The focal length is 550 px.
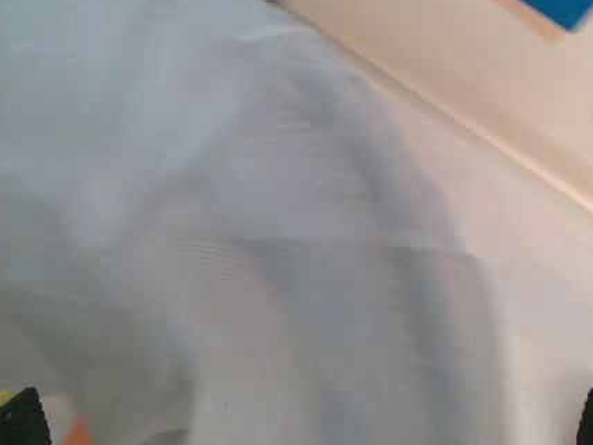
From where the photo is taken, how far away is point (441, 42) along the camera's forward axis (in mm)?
494

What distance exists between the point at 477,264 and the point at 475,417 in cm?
12.6

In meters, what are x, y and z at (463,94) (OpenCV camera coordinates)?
(0.161, -0.123, 0.521)

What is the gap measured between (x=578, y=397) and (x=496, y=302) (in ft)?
0.307

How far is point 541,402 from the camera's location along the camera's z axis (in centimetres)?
41.7

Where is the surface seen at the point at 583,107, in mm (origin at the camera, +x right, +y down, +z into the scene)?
(247, -99, 462)

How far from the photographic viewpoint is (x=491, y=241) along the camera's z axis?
0.475 metres

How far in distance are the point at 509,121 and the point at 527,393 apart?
24.8 cm

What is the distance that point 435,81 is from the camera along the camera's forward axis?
1.729 ft

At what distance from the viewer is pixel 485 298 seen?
0.448m

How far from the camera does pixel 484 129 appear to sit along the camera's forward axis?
1.750 ft

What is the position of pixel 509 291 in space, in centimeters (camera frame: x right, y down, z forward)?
(17.8, 5.8, 45.6)

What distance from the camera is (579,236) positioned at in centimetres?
50.1

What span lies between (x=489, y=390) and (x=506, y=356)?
3.2 cm

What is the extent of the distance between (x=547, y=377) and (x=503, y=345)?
42 mm

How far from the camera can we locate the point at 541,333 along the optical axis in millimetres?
445

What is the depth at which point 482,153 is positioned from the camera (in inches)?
20.54
